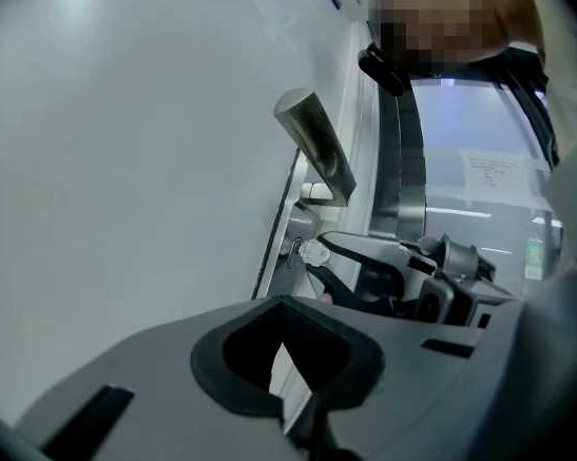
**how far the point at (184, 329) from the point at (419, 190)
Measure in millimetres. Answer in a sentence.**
It's about 715 mm.

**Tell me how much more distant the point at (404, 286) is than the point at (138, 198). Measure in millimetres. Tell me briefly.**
Roughly 49 mm farther from the camera.

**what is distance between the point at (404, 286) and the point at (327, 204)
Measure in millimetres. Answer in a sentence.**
That's roughly 113 mm.

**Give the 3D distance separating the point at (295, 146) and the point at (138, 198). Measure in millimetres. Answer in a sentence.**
The distance is about 164 mm.

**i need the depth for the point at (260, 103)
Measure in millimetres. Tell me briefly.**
Maybe 121 mm.

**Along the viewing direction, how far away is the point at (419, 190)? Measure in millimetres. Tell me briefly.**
Around 494 mm.

